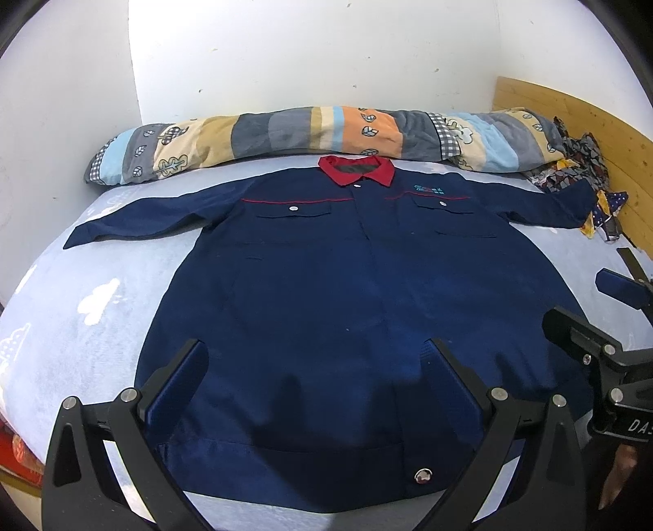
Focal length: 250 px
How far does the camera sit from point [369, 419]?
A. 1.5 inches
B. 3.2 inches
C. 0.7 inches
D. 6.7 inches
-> D
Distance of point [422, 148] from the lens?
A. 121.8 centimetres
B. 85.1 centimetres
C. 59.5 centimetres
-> C
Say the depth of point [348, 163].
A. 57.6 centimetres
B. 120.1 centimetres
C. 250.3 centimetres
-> A
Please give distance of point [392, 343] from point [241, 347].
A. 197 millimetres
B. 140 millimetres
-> B
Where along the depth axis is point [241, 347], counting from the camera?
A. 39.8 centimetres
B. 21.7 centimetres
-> B
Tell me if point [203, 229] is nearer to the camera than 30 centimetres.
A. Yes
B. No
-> B
